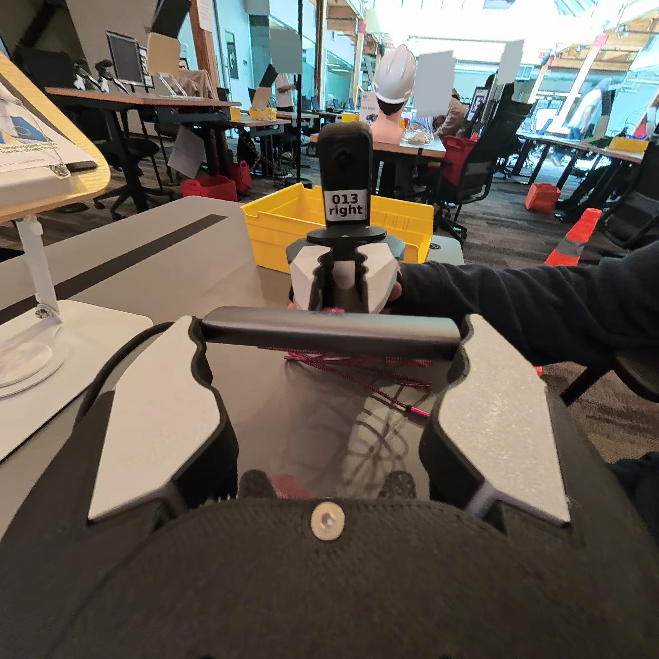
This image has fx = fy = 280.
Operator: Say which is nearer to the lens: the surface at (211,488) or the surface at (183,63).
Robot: the surface at (211,488)
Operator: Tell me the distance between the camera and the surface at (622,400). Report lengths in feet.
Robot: 4.2 feet
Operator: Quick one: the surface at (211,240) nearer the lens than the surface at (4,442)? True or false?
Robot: false
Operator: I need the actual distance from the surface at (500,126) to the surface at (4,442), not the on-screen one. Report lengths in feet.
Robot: 8.8 feet
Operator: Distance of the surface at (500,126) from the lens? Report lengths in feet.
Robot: 6.3 feet
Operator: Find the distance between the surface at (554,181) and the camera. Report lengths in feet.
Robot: 15.0 feet
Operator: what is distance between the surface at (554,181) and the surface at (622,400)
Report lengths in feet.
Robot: 16.2 feet
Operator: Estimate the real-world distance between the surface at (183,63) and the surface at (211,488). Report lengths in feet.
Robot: 16.6 feet
